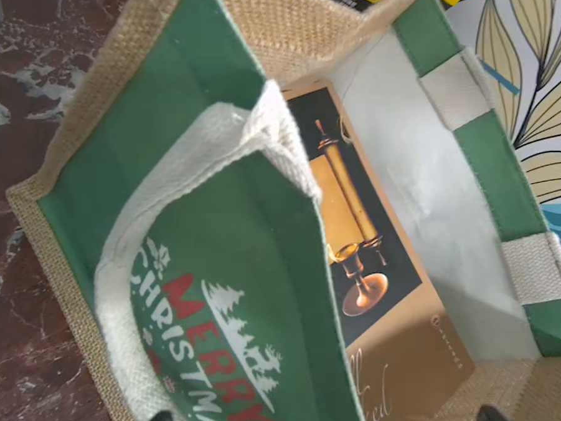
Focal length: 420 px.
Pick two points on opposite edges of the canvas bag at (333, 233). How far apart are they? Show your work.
True size ≈ 30.5 cm
Edge pixels: (81, 348), (512, 153)
Apparent size = √((512 - 81)² + (348 - 153)²) = 473 px
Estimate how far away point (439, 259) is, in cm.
31.1
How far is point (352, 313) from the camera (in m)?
0.252
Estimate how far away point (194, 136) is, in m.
0.133
